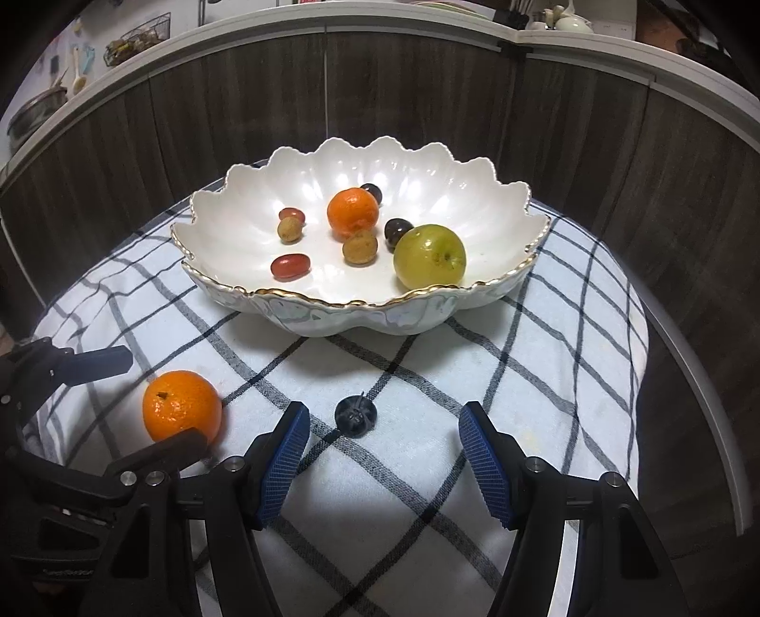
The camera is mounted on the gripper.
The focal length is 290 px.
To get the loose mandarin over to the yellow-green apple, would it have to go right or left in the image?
right
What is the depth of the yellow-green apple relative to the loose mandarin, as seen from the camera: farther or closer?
farther
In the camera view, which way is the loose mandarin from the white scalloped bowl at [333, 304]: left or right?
left
